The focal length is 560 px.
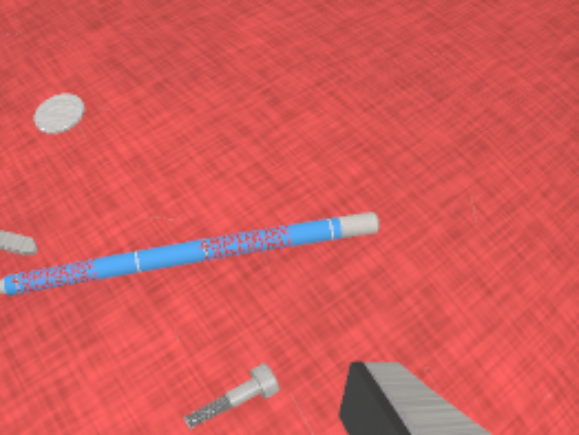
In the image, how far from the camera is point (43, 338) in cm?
16.3

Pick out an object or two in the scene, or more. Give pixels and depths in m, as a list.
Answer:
- bolt (237, 396): 0.150 m
- pen (188, 252): 0.176 m
- coin (58, 113): 0.216 m

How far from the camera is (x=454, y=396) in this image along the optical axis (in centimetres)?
16.1

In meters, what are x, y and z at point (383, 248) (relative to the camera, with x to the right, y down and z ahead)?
(0.032, 0.010, 0.188)

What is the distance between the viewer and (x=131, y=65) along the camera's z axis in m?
0.236

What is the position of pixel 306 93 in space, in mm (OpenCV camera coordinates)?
(8, -51, 227)

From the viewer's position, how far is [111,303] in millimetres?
171

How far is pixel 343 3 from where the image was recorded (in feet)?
0.869

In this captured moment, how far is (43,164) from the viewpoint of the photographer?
8.01 inches

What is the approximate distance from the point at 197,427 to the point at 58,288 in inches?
2.67

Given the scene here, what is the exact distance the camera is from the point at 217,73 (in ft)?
0.763

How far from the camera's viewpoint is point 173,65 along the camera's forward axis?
236 millimetres
